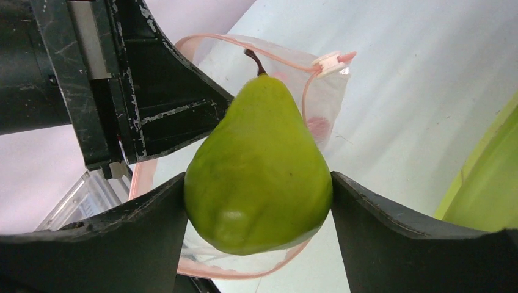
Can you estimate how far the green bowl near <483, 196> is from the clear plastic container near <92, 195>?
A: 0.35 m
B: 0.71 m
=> B
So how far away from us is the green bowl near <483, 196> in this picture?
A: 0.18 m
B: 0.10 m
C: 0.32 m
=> C
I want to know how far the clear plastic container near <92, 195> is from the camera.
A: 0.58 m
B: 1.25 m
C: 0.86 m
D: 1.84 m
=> A
